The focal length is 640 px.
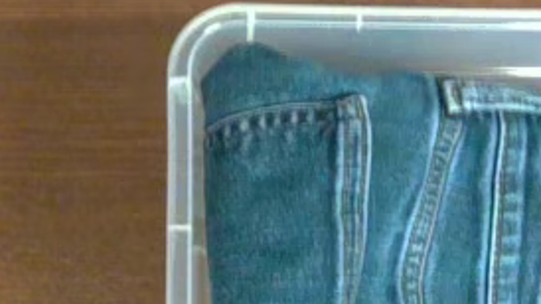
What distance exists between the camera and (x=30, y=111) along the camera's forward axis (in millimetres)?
389

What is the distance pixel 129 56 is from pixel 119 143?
0.180ft

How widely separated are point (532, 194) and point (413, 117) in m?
0.064

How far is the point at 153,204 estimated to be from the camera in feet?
1.244

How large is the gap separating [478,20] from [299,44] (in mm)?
72

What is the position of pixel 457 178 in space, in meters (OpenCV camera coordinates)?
(0.078, 0.012, 0.271)

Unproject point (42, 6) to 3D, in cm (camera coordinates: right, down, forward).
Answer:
(-14.2, -8.9, 40.5)

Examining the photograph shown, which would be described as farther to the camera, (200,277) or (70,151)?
(70,151)

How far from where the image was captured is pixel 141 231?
37.5 cm

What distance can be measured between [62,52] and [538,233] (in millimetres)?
289

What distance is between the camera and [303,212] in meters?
0.232

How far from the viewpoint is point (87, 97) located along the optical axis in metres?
0.393

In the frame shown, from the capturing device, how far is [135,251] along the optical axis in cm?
37.2

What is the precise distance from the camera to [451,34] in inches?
10.60

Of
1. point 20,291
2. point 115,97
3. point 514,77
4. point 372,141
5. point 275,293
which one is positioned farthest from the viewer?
point 115,97

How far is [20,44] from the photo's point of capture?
39.8 centimetres

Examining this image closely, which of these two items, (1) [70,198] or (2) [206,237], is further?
(1) [70,198]

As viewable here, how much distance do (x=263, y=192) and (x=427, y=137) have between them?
2.98 inches

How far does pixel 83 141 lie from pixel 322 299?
212 millimetres

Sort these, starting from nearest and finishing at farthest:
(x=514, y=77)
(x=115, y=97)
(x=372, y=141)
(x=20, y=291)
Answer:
(x=372, y=141) → (x=514, y=77) → (x=20, y=291) → (x=115, y=97)

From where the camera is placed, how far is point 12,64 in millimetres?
395

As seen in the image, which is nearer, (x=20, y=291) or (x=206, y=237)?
(x=206, y=237)

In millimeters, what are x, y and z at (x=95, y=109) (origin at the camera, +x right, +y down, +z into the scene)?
(-106, -25, 391)
